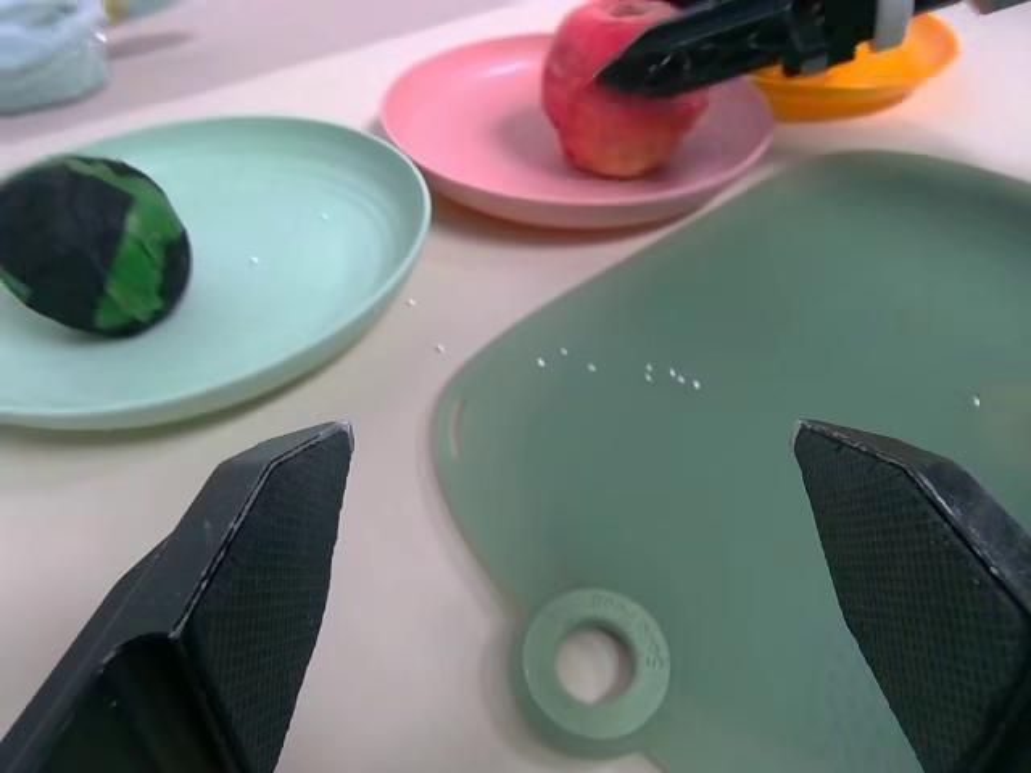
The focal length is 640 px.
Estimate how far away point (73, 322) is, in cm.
22.3
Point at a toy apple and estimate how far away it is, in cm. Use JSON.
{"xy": [614, 136], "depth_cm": 28.6}
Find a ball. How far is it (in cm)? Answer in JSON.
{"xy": [94, 242], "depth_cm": 20.7}
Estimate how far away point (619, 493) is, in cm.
18.3
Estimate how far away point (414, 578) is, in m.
0.167
